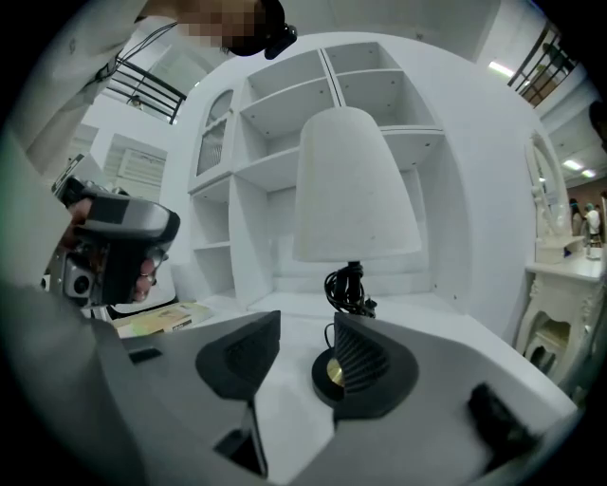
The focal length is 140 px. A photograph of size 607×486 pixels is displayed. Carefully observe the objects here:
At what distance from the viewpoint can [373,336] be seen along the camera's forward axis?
6.4 centimetres

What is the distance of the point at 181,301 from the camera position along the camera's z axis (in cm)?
94.0

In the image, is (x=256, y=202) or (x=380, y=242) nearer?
(x=380, y=242)

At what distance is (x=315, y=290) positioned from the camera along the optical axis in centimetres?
61.6

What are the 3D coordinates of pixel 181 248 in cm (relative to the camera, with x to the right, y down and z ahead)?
(-103.4, 6.2, 97.8)

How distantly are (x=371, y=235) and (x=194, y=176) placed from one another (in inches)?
30.62

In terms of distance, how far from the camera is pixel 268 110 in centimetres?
50.5

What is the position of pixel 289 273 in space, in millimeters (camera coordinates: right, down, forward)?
(-75, 159, 677)

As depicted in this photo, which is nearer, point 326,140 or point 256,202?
point 326,140

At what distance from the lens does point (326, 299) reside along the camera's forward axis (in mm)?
529

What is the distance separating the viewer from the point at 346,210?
0.377 ft

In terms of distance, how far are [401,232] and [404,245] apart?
1.1cm

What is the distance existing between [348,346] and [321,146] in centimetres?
17.8

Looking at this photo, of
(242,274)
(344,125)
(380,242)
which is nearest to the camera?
(380,242)

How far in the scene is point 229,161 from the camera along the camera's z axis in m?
0.47

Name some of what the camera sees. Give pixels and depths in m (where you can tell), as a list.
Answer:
- coiled cord [348,286]
- white shade [356,186]: 0.115 m

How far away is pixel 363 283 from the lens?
1.794 feet

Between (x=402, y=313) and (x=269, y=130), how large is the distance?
3.201ft
